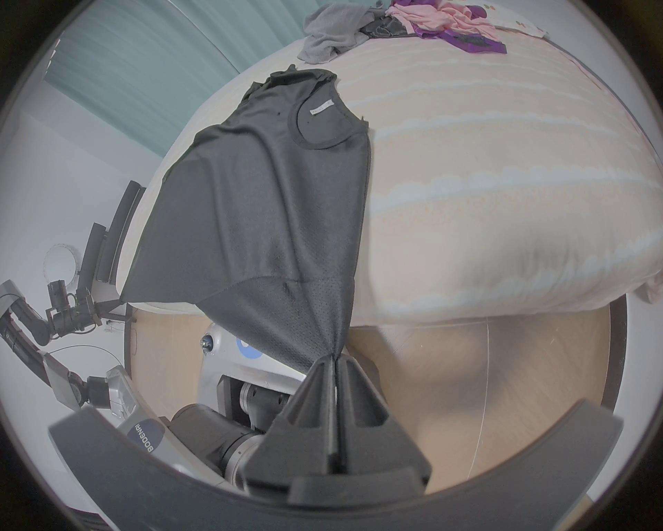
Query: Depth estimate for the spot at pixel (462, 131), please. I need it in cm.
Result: The z-distance from the camera to the spot at pixel (462, 131) is 10.9cm.
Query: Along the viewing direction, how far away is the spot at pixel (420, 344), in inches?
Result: From the lens, the spot at pixel (420, 344) is about 17.1in away.
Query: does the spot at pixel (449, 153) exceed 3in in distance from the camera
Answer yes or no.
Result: Yes.
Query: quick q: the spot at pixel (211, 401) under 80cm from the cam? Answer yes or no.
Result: Yes.
